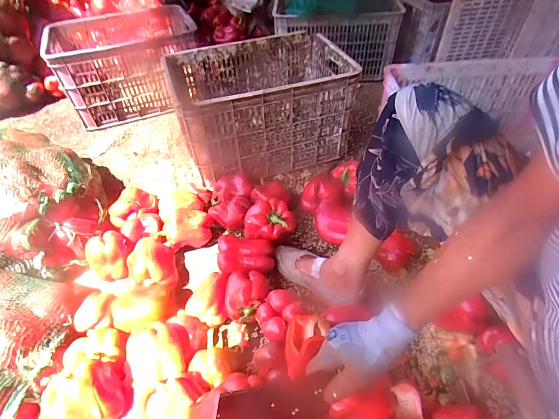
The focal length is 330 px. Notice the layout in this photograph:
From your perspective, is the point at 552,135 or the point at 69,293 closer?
the point at 552,135

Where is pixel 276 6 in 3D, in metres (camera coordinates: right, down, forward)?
(-0.013, -0.855, 1.370)

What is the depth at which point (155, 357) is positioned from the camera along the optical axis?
21.72 inches

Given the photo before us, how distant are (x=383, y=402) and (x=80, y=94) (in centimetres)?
132.4

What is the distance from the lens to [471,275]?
38.3 cm

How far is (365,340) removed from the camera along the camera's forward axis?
0.397 m

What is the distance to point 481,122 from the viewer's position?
17.68 inches

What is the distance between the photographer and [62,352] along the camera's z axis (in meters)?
0.581

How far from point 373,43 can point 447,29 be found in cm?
28.1

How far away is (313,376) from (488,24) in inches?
57.50

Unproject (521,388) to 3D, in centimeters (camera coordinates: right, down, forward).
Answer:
(32.7, 24.2, 44.0)

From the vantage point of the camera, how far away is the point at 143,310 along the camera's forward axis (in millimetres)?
635

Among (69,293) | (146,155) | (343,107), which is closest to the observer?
(69,293)

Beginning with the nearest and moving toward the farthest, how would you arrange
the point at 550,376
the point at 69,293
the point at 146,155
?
the point at 550,376, the point at 69,293, the point at 146,155

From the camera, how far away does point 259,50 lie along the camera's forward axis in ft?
3.568

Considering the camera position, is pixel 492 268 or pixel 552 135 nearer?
pixel 552 135

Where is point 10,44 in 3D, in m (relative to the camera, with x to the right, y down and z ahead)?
(-1.097, -0.675, 1.330)

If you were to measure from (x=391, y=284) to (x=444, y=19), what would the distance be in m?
1.109

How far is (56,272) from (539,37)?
1.458 meters

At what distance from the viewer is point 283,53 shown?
113.9 cm

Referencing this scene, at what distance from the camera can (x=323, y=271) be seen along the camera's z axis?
69.8 cm

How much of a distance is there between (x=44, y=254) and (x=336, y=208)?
0.698 meters

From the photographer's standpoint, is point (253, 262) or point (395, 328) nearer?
point (395, 328)
